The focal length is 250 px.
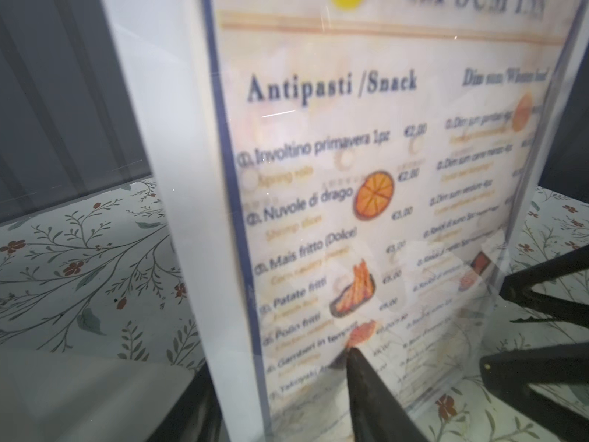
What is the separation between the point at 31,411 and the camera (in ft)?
0.472

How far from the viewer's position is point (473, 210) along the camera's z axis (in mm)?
104

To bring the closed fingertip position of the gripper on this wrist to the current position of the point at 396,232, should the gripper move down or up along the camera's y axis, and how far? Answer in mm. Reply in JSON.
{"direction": "up", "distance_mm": 47}

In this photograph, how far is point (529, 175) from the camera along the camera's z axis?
0.114 metres

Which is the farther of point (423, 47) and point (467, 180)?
point (467, 180)

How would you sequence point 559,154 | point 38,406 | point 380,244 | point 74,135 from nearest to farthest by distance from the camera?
point 380,244 → point 38,406 → point 74,135 → point 559,154

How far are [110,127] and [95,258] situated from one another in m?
0.176

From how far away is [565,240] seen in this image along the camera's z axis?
1.028 ft

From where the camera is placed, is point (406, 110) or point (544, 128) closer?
point (406, 110)

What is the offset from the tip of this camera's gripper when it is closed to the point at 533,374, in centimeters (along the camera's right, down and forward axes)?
(9.7, 0.5, 0.5)

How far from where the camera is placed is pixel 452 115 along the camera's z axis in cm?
7.9

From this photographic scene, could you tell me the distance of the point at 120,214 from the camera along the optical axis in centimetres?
27.9

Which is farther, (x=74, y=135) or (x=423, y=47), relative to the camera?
(x=74, y=135)

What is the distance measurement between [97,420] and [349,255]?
0.184 metres

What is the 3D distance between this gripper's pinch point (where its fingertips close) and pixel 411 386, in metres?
0.085

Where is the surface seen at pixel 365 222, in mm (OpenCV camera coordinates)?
(21, 0, 75)

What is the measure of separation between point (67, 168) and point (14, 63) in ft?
0.354

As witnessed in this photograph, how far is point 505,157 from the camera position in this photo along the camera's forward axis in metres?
0.101

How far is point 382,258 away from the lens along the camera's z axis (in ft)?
0.277

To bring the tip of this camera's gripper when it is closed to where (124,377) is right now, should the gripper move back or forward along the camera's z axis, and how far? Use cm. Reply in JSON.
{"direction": "forward", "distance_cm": 6.7}

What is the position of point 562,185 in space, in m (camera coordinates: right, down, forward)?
(0.459, -0.057, 0.444)

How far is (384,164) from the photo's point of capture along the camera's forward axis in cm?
7.2

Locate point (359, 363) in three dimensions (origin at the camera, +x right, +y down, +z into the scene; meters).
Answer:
(0.022, 0.045, 0.084)

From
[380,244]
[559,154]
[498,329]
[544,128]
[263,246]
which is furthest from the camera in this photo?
[559,154]

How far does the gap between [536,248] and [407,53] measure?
351 millimetres

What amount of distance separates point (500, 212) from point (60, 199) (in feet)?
1.452

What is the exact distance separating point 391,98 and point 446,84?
0.021m
